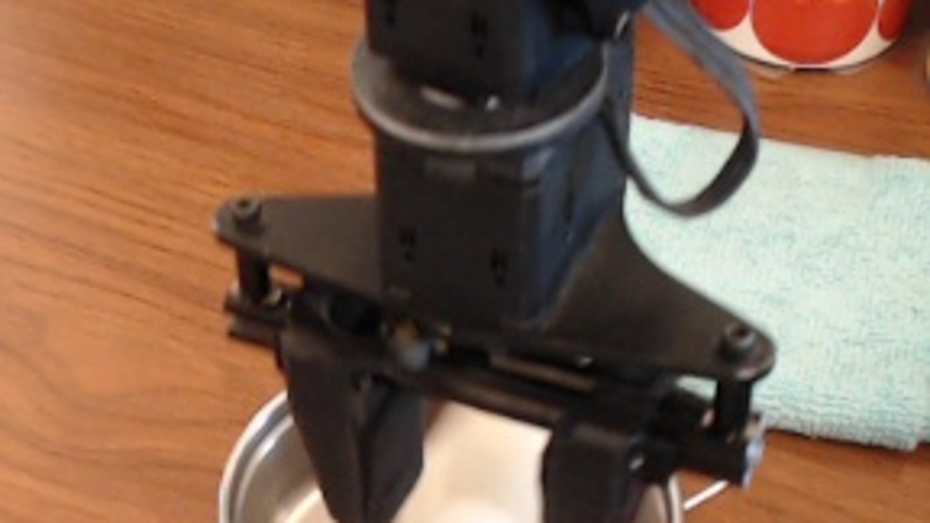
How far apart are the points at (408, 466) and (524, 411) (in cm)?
4.9
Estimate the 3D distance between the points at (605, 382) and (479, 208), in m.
0.042
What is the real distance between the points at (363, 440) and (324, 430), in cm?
0.8
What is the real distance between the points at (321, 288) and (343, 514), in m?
0.049
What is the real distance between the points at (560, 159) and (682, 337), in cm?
3.8
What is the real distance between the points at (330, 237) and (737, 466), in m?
0.081
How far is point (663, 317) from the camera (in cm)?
32.8
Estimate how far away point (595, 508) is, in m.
0.342
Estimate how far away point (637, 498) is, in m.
0.339
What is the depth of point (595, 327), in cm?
32.7
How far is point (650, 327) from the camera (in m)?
0.326
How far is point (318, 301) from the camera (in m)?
0.352
